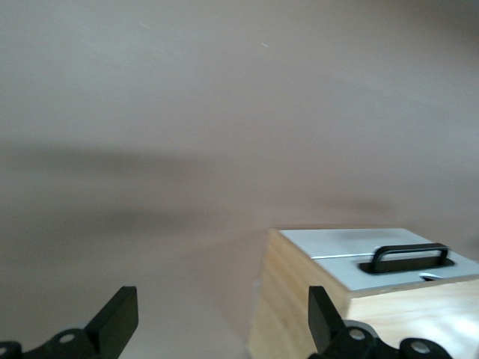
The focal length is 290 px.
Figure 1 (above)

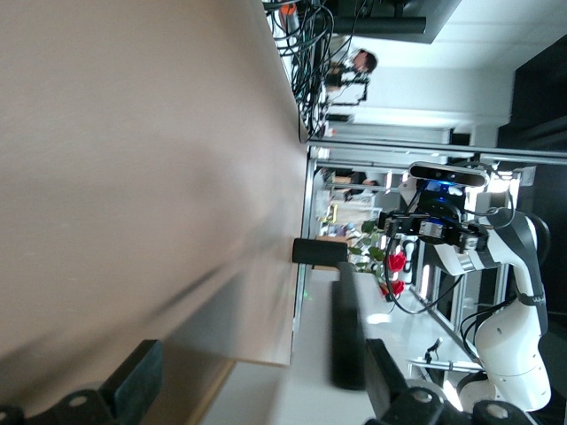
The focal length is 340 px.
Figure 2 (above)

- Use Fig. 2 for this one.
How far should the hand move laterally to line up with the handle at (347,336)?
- Right 6.2 cm
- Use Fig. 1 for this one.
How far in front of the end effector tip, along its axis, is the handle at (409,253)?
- 25.7 cm
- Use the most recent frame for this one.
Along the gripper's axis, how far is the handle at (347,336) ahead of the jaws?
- 12.0 cm
